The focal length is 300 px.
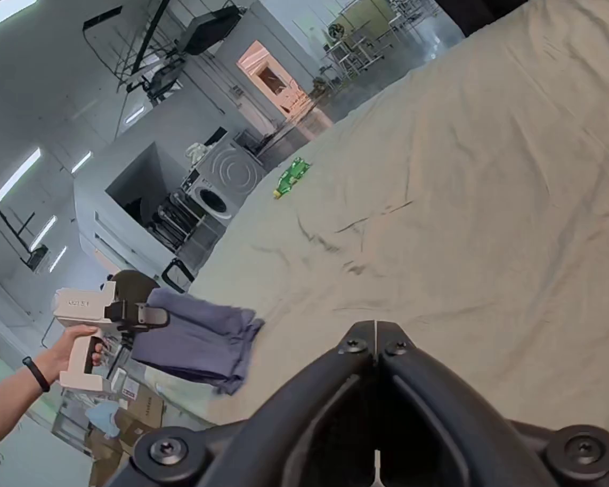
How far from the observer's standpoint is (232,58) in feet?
22.980

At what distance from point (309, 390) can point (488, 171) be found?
0.381 metres

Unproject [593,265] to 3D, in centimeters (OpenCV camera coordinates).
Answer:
(23.4, 2.9, 17.1)

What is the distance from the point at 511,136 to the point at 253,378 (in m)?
0.550

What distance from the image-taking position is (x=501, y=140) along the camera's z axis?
0.349 m

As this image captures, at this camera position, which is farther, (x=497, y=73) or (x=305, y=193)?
(x=305, y=193)

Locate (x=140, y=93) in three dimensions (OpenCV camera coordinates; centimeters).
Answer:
(-449.4, -358.0, 662.6)

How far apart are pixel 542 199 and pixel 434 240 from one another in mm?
143

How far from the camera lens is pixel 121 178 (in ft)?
20.879

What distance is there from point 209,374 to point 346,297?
295 millimetres

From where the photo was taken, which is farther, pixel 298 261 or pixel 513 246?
pixel 298 261

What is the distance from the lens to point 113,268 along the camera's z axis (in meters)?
6.642

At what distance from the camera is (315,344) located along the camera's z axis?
41.3 centimetres

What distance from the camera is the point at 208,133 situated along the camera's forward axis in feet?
24.885

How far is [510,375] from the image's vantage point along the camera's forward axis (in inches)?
7.46

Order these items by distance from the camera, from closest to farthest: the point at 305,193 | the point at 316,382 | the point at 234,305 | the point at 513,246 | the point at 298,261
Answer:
the point at 316,382, the point at 513,246, the point at 298,261, the point at 234,305, the point at 305,193

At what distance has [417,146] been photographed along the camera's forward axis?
21.00 inches

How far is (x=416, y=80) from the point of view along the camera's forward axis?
81.6cm

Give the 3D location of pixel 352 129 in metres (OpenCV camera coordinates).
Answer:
(0.154, -0.385, 0.962)

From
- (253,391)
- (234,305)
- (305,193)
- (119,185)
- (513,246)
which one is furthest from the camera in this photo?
(119,185)

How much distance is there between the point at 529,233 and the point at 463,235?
8.4 centimetres

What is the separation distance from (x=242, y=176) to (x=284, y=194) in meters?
2.205
